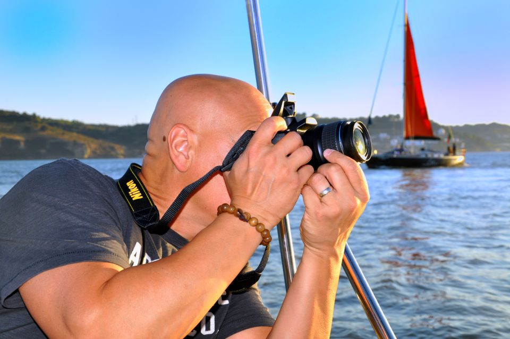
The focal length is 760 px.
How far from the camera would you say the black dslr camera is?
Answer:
112.1cm
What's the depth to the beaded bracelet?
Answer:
101.2cm
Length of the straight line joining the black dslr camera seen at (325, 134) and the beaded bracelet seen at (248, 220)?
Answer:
19.7cm
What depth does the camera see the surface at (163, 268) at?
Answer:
94.4cm
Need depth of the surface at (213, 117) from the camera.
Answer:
116.1cm
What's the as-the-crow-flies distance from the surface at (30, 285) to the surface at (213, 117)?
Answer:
37.9cm
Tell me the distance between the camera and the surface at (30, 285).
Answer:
94.1cm
